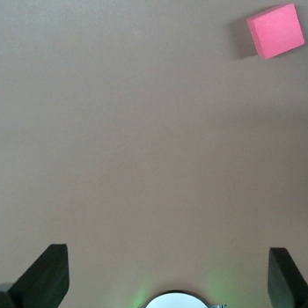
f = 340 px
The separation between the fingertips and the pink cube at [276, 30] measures 15.7 in.
